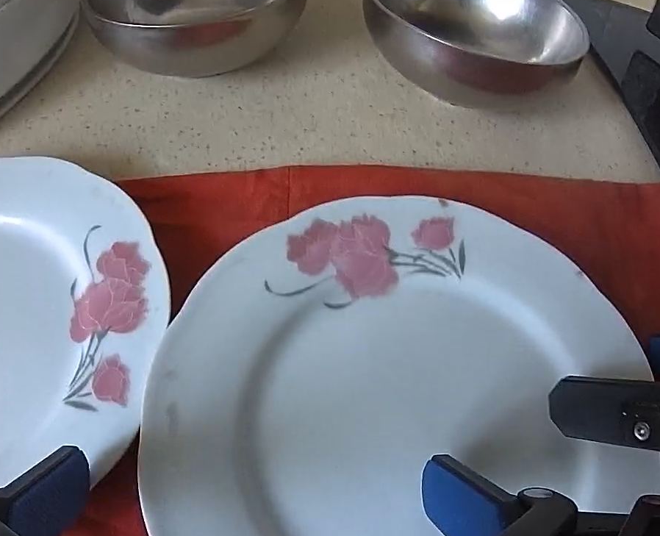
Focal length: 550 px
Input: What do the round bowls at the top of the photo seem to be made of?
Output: They seem to be made of shiny metal, such as stainless steel.
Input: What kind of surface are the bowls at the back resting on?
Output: A beige speckled countertop.
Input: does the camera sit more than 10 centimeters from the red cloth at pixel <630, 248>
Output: yep
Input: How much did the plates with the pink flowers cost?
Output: Can't tell from the photo.
